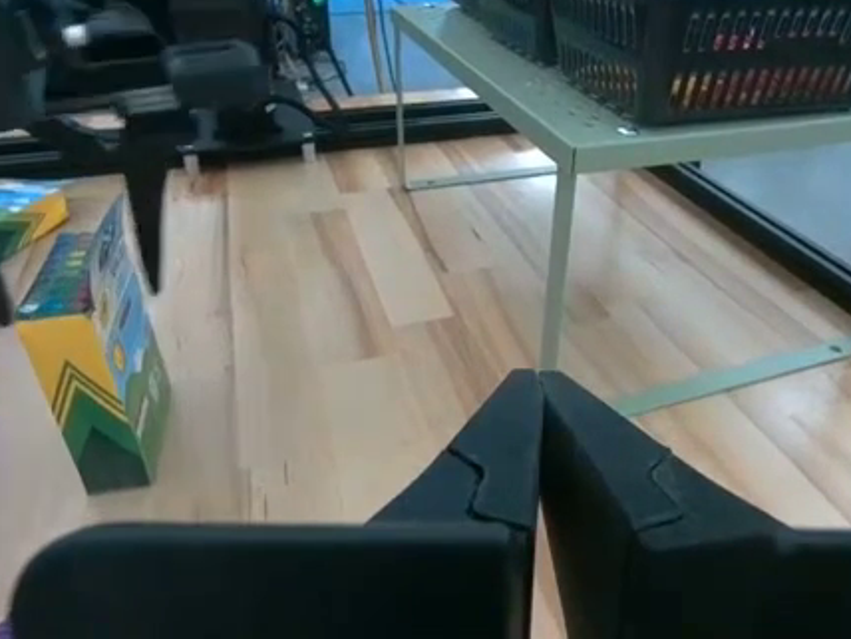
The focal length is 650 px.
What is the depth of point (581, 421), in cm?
8.3
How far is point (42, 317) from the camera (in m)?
0.240
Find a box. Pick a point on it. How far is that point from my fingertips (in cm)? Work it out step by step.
Where the fingertips would meet: at (548, 396), depth ≈ 10.9 cm
Box: at (82, 321), depth ≈ 24.5 cm
Ahead = object depth - fingertip depth = 24.5 - 10.9 = 13.6 cm
Right of the fingertips ≈ -16.5 cm
Down from the fingertips ≈ -0.5 cm
Straight-line distance = √(ahead² + right² + down²) = √(13.6² + (-16.5)² + (-0.5)²) = 21.4 cm
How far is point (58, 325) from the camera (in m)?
0.242
